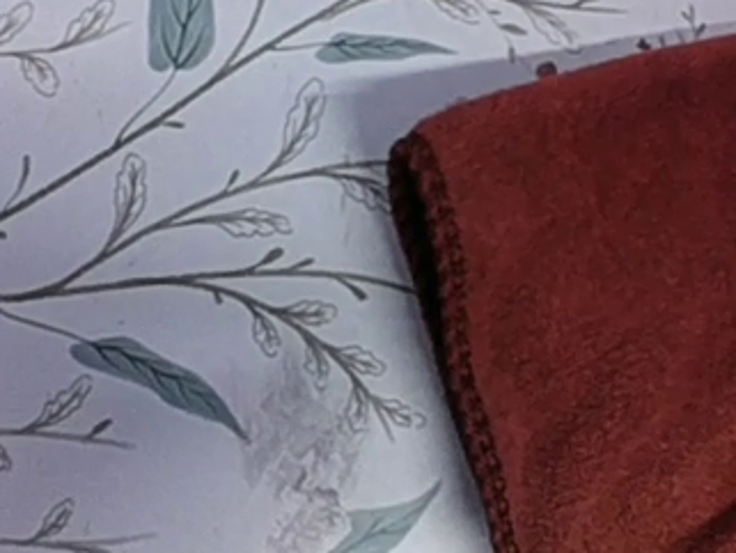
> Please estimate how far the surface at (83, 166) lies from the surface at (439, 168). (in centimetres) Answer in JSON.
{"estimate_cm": 6.4}
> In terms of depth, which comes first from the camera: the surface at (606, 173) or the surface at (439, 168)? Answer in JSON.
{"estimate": "surface at (439, 168)"}
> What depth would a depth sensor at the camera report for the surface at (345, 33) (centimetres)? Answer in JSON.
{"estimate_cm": 15.3}
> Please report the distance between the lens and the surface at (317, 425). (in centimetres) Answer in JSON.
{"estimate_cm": 14.7}
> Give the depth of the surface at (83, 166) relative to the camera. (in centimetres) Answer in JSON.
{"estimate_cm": 13.6}
